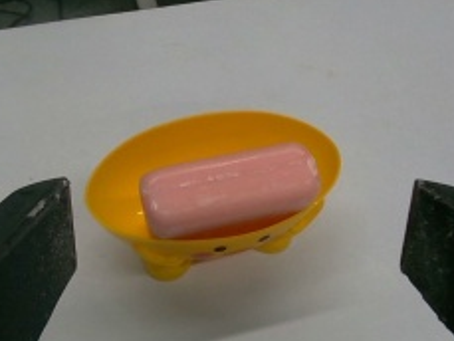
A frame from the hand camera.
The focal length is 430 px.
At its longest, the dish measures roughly 12.4 cm.
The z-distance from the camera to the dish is 22.5 cm.
